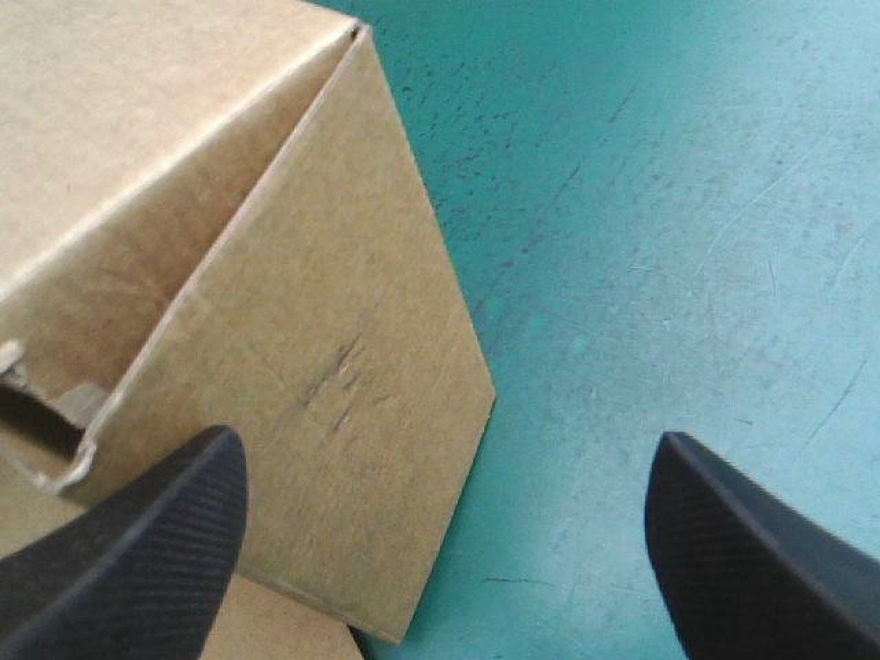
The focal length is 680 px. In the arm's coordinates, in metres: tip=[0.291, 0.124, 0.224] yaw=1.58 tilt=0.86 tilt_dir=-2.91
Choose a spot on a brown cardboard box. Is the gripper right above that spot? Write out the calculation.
Brown cardboard box: pixel (224, 253)
Going straight down, the gripper lands at: (538, 564)
Offset right in the picture ≈ -0.031 m
Offset up in the picture ≈ 0.031 m
Picture right, in the arm's axes = (cos(yaw), sin(yaw)) = (cos(1.58), sin(1.58)) = (-0.009, 1.000)
Picture up, in the arm's axes = (-sin(yaw), cos(yaw)) = (-1.000, -0.009)
Move = offset right × picture right + offset up × picture up = -0.031 × (-0.009, 1.000) + 0.031 × (-1.000, -0.009) = (-0.031, -0.031) m
Goal = tip + move = (0.291, 0.124) + (-0.031, -0.031) = (0.260, 0.093) m
Length of the move = √((-0.031)² + (-0.031)²) = 0.044 m
Lined up (within 0.02 m)? 0.044 ≥ 0.02, so no
